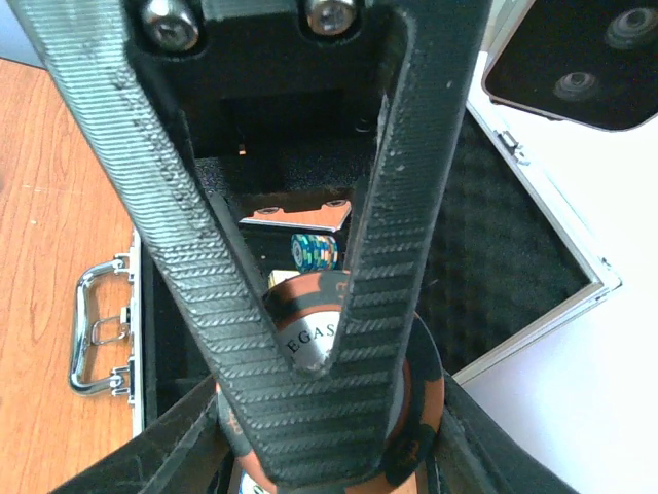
1. For pixel x=111, y=436 and pixel x=188, y=186, which is farther from the camera? Tell me briefly.
Between pixel x=111, y=436 and pixel x=188, y=186, the object deeper in the scene is pixel x=111, y=436.
2. For pixel x=422, y=368 and pixel x=333, y=143, which is farther from the camera? Tell me briefly.
Between pixel x=422, y=368 and pixel x=333, y=143, the object deeper in the scene is pixel x=333, y=143.
3. For pixel x=111, y=239 and pixel x=202, y=32, which is farther from the camera? Tell me briefly.
Between pixel x=111, y=239 and pixel x=202, y=32, the object deeper in the scene is pixel x=111, y=239.
4. please estimate depth for pixel x=44, y=96
Tell me briefly.
Seen from the camera, pixel x=44, y=96 lies at a depth of 41.9 cm.
